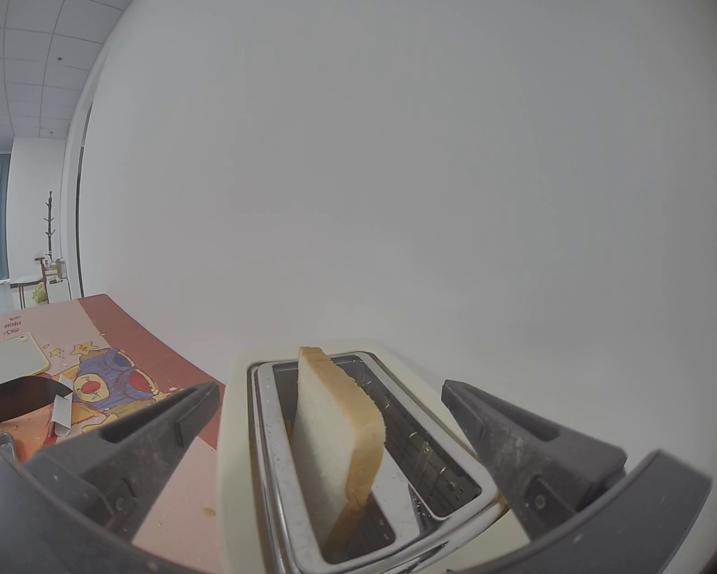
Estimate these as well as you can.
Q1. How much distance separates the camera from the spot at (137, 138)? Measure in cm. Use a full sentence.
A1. The distance between the lens and the spot at (137, 138) is 36.9 cm.

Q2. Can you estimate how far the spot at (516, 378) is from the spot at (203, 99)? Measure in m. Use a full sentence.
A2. A straight line from the spot at (203, 99) to the spot at (516, 378) would be 0.538 m long.

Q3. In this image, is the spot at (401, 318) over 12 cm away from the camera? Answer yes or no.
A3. yes

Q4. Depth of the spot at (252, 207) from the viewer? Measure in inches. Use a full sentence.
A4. From the lens, the spot at (252, 207) is about 9.9 in away.

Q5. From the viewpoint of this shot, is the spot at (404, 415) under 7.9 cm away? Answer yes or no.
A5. no

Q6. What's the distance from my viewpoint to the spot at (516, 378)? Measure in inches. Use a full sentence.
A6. The distance from the camera to the spot at (516, 378) is 7.1 in.

